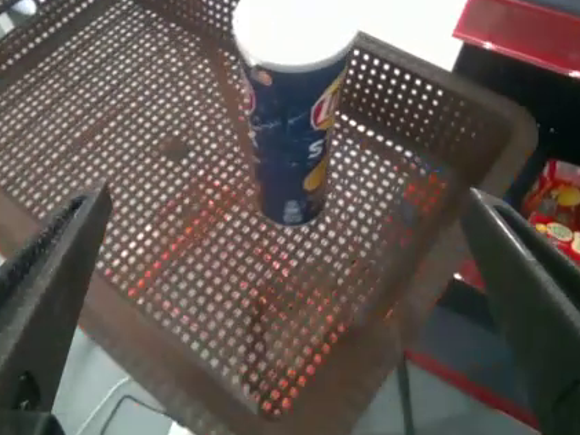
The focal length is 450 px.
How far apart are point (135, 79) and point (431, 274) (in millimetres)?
374

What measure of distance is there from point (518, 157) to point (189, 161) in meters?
0.300

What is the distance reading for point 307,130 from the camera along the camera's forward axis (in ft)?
1.041

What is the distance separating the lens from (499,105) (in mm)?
407

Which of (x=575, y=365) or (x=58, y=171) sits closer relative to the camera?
(x=575, y=365)

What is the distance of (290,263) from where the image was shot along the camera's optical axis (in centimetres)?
42.6

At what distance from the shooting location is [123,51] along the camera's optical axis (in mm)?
515

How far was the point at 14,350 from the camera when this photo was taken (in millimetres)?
70

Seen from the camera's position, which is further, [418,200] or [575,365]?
[418,200]

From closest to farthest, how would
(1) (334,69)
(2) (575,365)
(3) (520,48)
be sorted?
(2) (575,365), (1) (334,69), (3) (520,48)

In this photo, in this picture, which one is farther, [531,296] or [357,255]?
[357,255]

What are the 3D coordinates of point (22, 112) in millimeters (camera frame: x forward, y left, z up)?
(482, 297, 118)

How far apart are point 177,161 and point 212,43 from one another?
0.153 metres

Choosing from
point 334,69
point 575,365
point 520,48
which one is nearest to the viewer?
point 575,365

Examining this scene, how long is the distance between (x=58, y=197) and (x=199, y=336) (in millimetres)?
204

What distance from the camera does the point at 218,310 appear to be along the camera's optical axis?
0.405m

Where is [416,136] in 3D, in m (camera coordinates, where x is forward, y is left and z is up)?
(0.463, -0.123, 0.079)

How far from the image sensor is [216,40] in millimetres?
518

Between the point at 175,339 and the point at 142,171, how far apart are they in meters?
0.177

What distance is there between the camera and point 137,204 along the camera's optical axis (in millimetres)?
444

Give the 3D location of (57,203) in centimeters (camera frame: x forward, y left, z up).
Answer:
(43.9, 23.5, 1.5)

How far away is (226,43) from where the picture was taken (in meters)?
0.513

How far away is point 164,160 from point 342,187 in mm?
183
